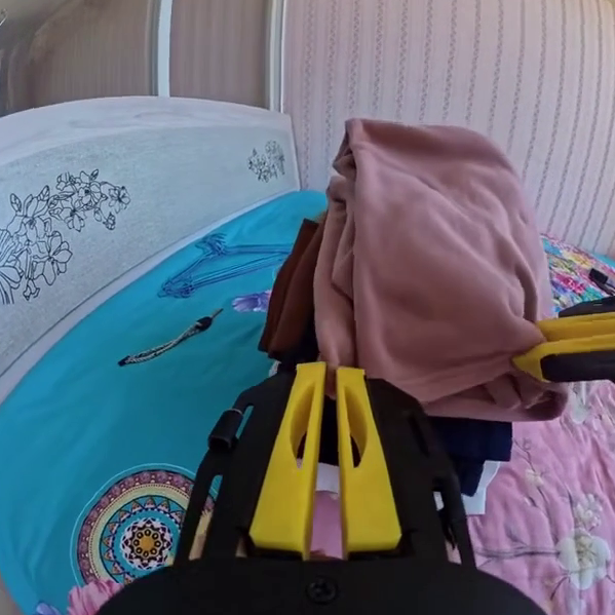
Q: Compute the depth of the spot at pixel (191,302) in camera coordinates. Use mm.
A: 603
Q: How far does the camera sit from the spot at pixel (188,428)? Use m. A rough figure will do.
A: 0.33
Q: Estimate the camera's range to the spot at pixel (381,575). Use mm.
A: 38
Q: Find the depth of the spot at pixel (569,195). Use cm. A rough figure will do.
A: 121
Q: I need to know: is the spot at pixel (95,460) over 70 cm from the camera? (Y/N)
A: N
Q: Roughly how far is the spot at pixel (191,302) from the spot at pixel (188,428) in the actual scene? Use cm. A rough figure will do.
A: 33
